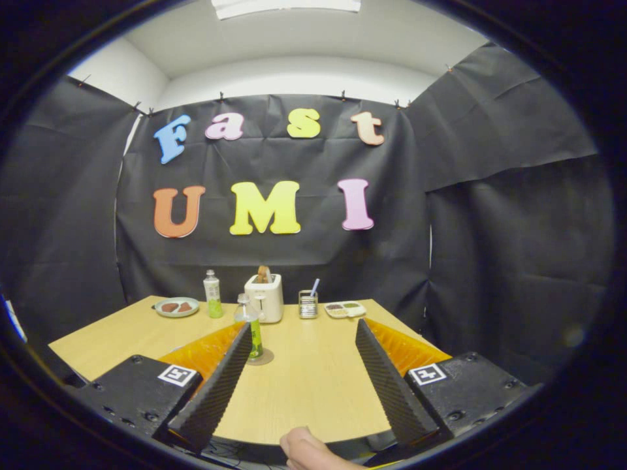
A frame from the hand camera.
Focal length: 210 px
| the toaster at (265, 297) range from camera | 0.666m |
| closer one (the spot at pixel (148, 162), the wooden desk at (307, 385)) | the wooden desk at (307, 385) |
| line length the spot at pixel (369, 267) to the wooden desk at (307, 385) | 0.781m |
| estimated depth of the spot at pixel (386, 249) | 1.042m |
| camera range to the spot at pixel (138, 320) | 0.506m |
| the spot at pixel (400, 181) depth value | 1.068m |
